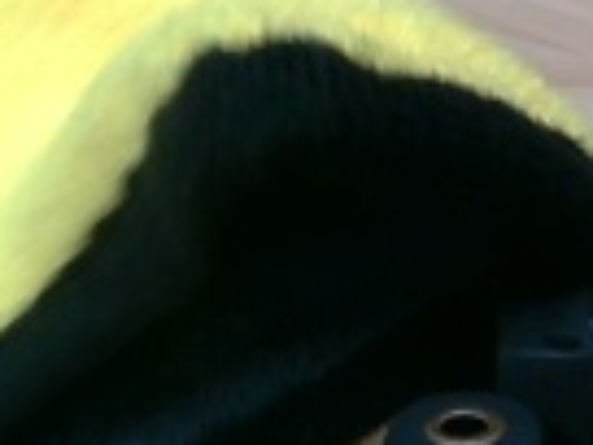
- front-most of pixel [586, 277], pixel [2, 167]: pixel [586, 277]
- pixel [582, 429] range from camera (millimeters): 76
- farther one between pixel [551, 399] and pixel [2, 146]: pixel [2, 146]
